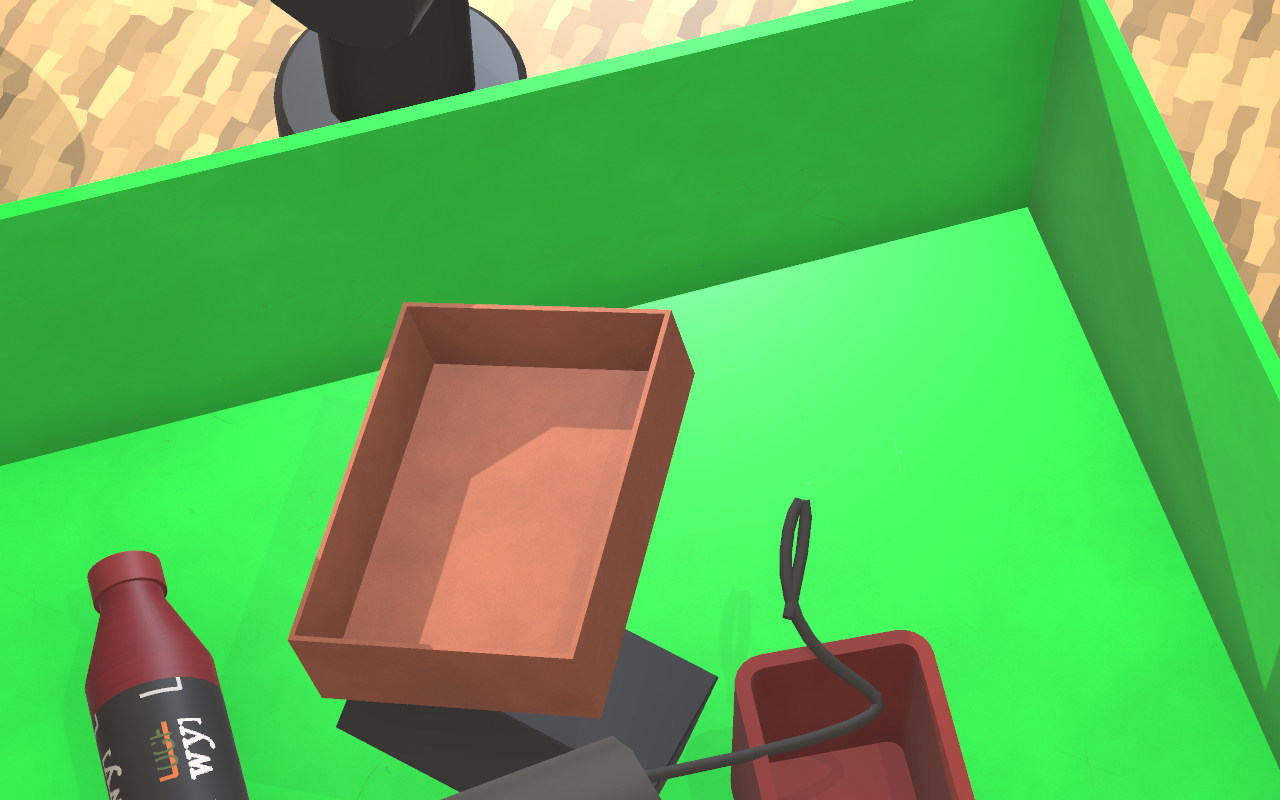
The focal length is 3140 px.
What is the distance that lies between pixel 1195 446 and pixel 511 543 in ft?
0.917

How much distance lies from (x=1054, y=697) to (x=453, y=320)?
28.6cm

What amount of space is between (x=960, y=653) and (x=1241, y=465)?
147mm

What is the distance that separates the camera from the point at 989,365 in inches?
53.02

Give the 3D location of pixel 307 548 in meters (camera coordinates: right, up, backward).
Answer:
(-0.138, -0.062, -1.301)

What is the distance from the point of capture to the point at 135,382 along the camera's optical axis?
130.1 centimetres

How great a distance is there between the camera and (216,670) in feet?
4.171

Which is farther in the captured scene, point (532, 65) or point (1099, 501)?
point (532, 65)

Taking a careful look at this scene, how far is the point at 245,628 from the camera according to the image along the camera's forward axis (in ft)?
4.204

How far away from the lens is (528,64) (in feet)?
4.721

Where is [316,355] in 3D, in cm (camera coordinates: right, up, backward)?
(-13.7, 1.9, -132.4)

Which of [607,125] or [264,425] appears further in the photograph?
[264,425]

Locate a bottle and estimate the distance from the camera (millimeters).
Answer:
(155,692), 1208 millimeters

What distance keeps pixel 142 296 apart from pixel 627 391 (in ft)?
0.663

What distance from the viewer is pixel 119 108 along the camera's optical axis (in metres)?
1.427

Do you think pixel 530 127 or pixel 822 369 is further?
pixel 822 369

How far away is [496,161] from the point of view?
1.247 m

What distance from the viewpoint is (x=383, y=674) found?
1134mm
